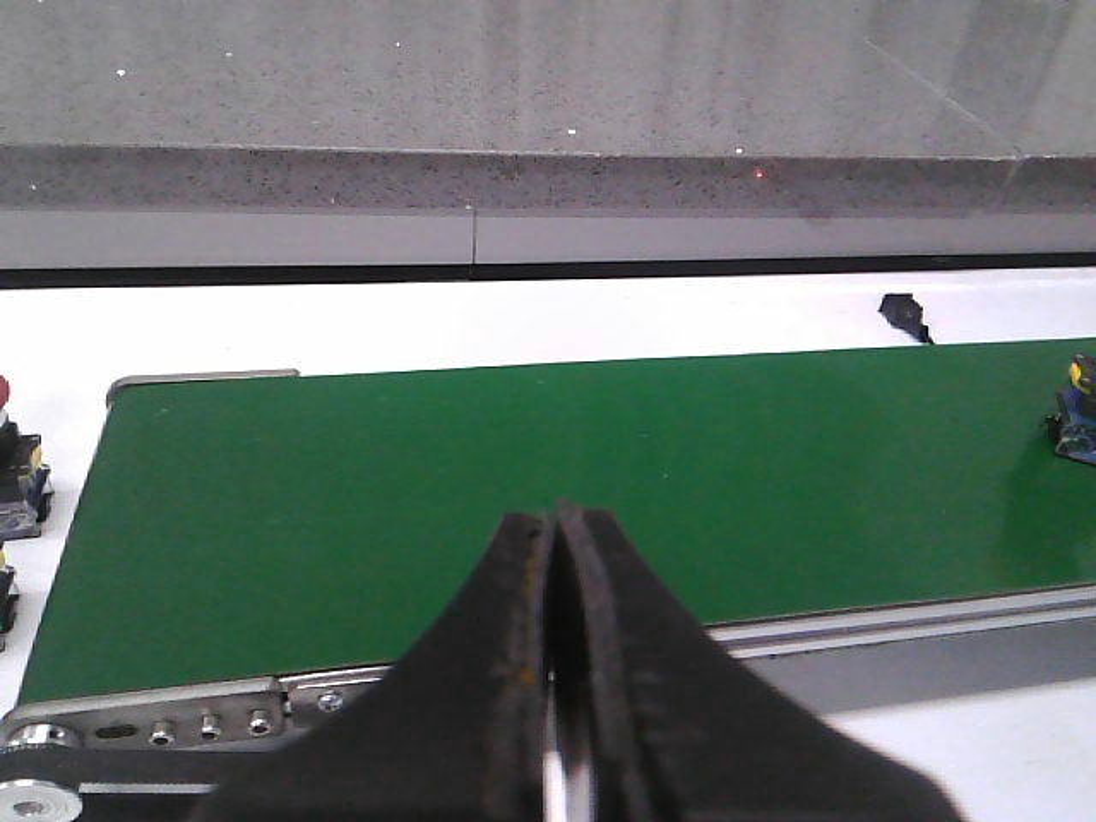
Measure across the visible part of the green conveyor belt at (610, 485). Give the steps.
Actual size ~ 41.8 cm
Endpoints: (68, 546), (1043, 437)
Apparent size = sqrt((1043 - 68)**2 + (546 - 437)**2) = 981 px
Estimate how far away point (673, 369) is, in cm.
41.9
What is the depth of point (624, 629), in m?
0.08
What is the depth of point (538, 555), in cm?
9.6
